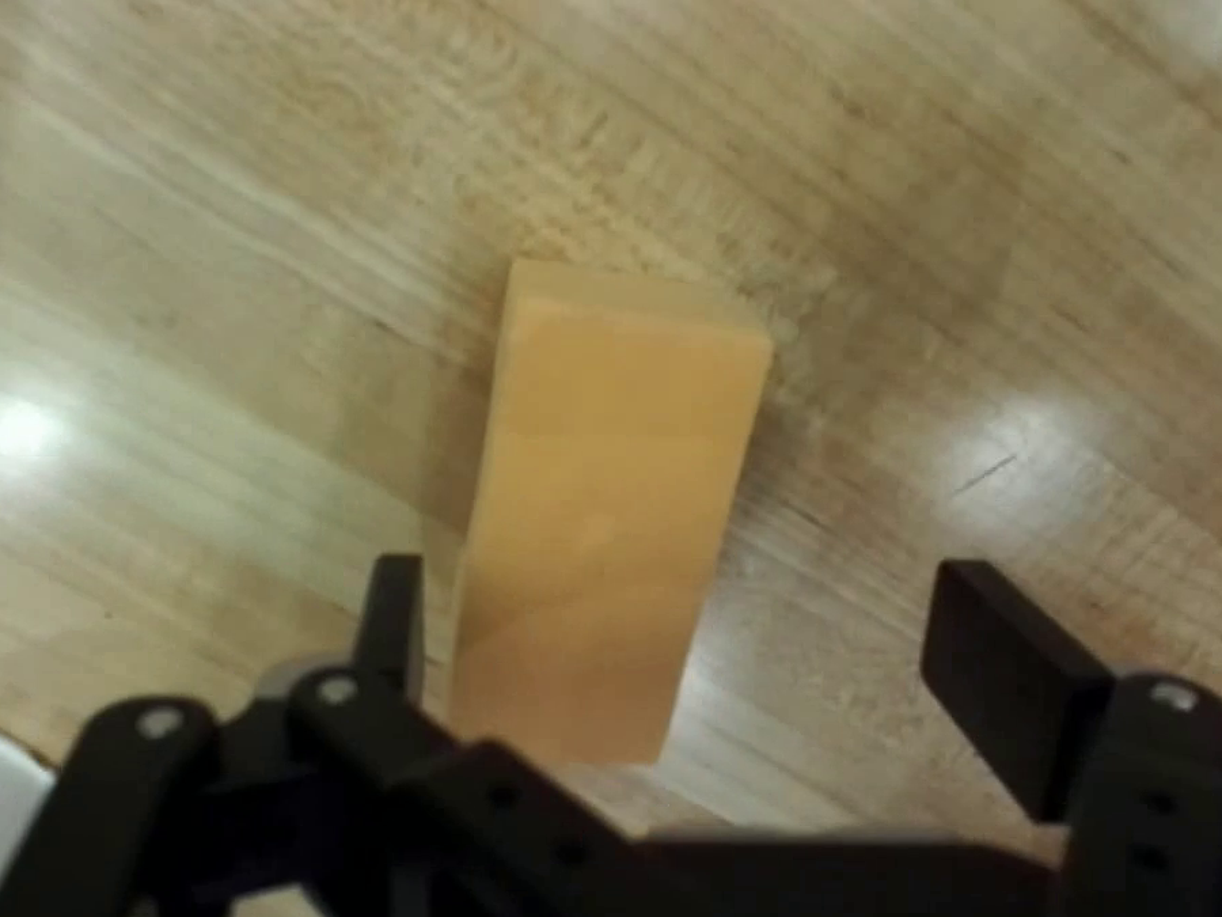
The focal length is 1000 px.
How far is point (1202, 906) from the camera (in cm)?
7.7
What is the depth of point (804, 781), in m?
0.215
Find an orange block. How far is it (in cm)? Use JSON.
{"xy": [637, 355], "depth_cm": 13.7}
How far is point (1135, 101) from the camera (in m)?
0.168
